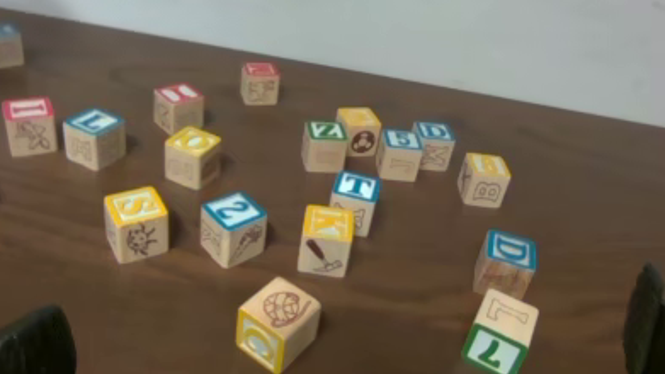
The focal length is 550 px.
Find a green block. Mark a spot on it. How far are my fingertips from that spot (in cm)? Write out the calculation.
Where the fingertips would meet: pixel (345, 356), depth ≈ 9.5 cm
Green block: pixel (494, 351), depth ≈ 29.3 cm
Ahead = object depth - fingertip depth = 29.3 - 9.5 = 19.8 cm
Right of the fingertips ≈ 7.9 cm
Down from the fingertips ≈ 7.0 cm
Straight-line distance = sqrt(ahead^2 + right^2 + down^2) = sqrt(19.8^2 + 7.9^2 + 7.0^2) = 22.4 cm
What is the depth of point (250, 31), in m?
0.606
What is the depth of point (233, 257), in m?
0.331
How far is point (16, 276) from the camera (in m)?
0.302
